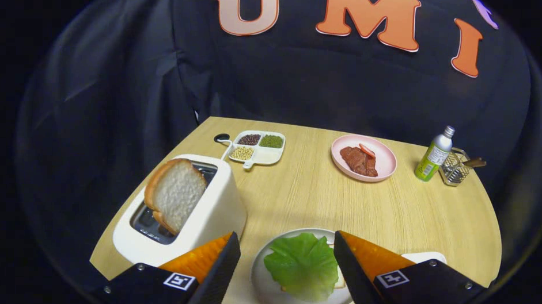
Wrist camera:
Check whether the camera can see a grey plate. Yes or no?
Yes
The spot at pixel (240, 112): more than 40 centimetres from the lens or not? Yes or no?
Yes
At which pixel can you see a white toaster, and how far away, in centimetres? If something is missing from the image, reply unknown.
(213, 215), 19.9 centimetres
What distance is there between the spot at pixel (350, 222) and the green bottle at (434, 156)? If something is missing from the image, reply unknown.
31.7 centimetres
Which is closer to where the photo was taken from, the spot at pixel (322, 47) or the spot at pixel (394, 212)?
The spot at pixel (394, 212)
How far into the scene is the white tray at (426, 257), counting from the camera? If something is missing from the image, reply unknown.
21.9 centimetres
